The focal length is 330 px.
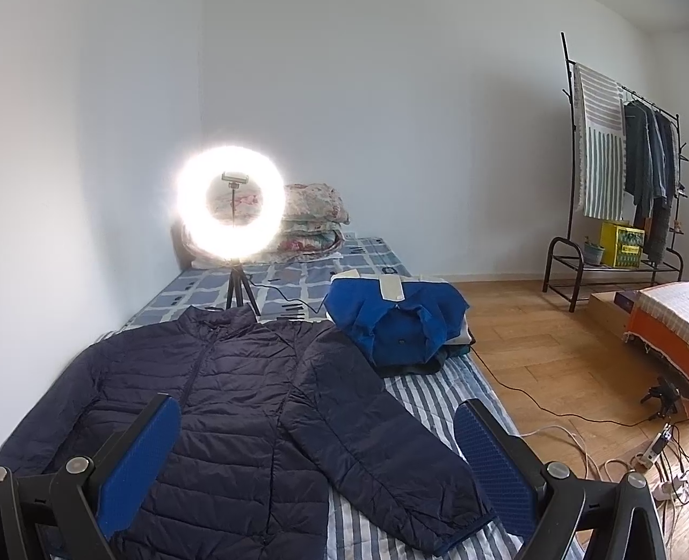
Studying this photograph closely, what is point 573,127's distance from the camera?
1484 mm

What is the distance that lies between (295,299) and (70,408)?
0.752m

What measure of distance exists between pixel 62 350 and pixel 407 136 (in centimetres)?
184.2

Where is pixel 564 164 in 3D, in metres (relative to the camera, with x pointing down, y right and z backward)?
(-0.790, 1.502, -1.807)

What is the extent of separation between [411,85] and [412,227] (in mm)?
837

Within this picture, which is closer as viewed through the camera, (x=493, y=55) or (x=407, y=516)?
(x=407, y=516)

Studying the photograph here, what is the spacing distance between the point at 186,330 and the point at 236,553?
62.8 centimetres

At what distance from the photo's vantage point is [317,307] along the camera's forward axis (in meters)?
1.024

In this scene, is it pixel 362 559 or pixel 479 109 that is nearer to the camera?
pixel 362 559

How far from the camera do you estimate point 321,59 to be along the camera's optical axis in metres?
1.567

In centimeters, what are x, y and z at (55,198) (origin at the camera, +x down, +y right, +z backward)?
(-22.0, -71.6, -58.6)

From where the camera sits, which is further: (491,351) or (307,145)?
(307,145)

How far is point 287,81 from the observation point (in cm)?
159.3

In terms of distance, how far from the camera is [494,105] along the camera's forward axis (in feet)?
5.552

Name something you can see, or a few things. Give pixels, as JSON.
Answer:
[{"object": "clothes rack", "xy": [629, 153]}]

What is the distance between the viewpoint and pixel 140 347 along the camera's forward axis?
71.7cm

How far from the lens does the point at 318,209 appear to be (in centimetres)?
139.7

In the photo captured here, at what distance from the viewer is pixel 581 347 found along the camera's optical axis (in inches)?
47.98
